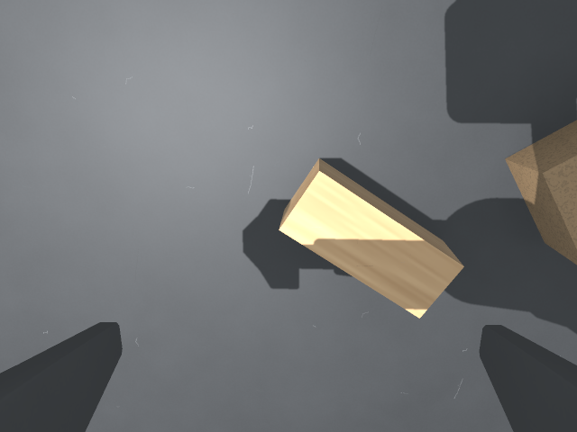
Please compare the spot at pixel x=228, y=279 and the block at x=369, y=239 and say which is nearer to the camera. The block at x=369, y=239.
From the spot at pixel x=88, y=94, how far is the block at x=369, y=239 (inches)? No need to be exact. 5 in.
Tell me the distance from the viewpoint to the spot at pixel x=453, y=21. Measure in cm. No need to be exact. 16 cm.
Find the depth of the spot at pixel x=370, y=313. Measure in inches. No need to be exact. 8 in.
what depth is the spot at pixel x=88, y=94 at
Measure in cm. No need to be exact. 18 cm.
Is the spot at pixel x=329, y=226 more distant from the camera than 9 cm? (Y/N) Y.
